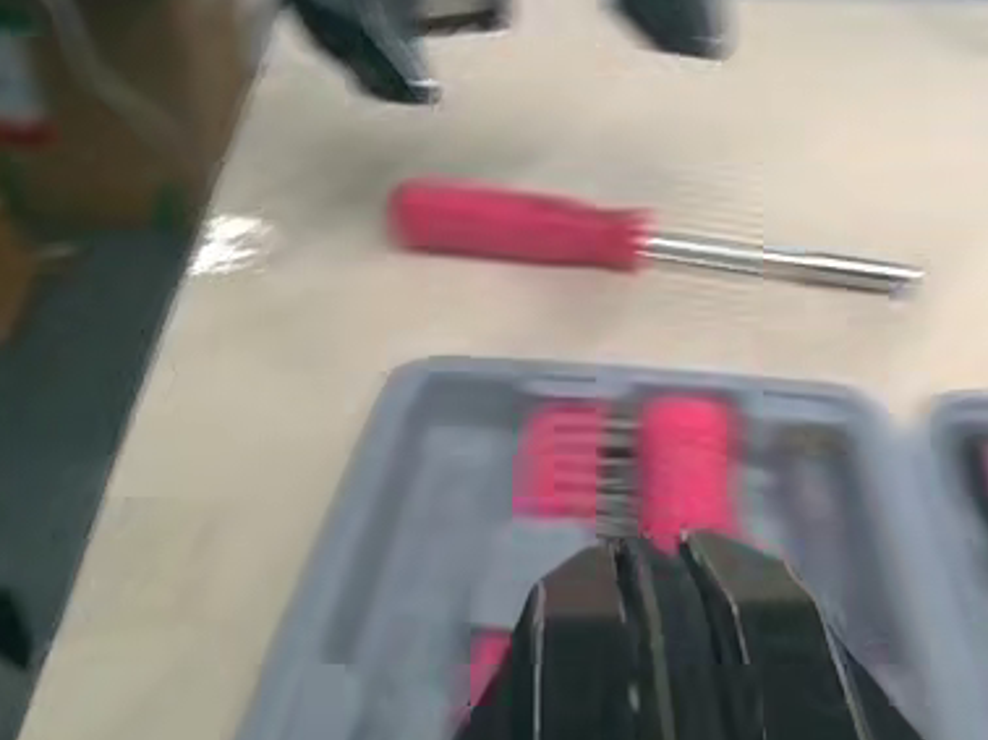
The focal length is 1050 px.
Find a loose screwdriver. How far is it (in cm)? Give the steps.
Location: (542, 231)
Edges: (387, 212), (922, 271)
Size in pixels = √((922 − 387)² + (271 − 212)²) = 538 px
True size ≈ 18.2 cm
Distance from the camera = focal length × true size / size in pixels = 1050 × 18.2 / 538 = 35.5 cm
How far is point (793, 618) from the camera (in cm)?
7.5
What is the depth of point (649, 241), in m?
0.367
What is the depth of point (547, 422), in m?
0.261
